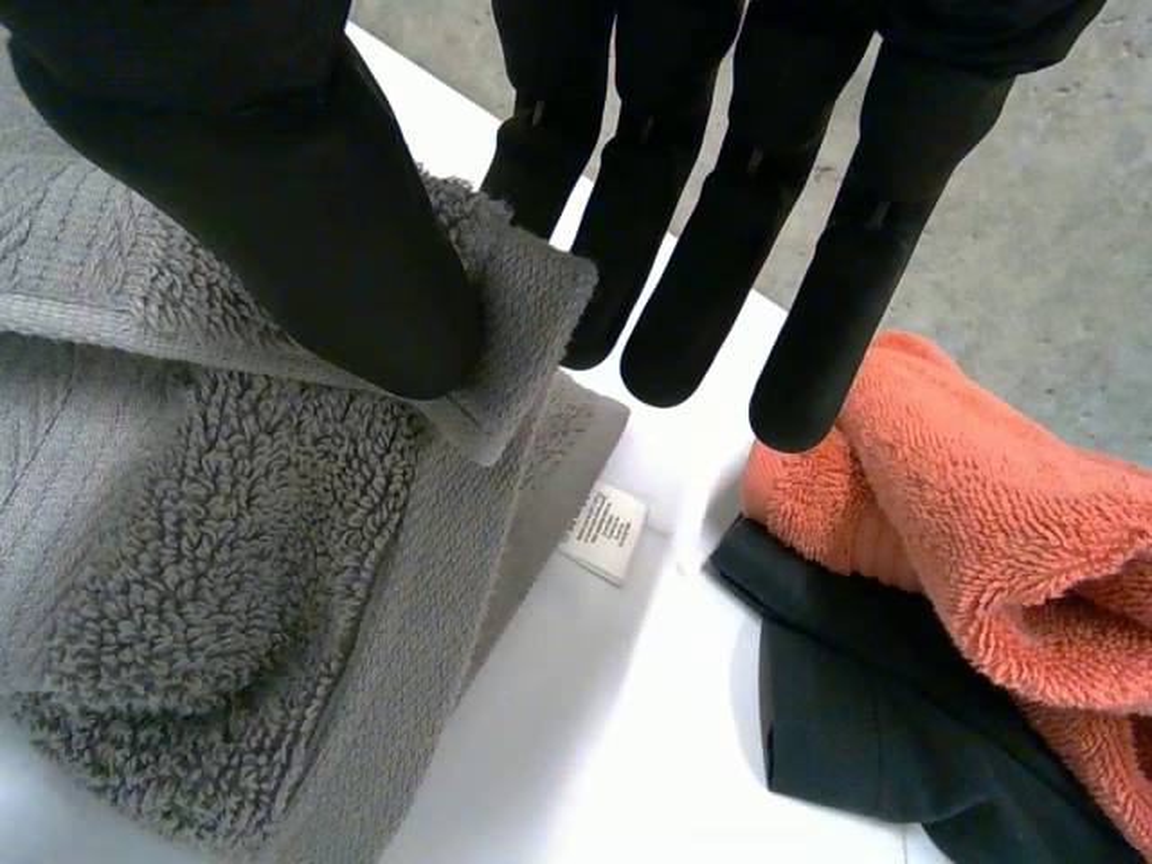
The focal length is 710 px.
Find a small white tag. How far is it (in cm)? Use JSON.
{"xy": [602, 539], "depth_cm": 25.3}
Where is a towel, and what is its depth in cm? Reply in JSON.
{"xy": [933, 494], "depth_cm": 18.4}
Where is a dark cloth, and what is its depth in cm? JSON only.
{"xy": [890, 729], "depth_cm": 21.5}
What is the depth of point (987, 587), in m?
0.16
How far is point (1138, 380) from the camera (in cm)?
55.1
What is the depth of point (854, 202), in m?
0.12
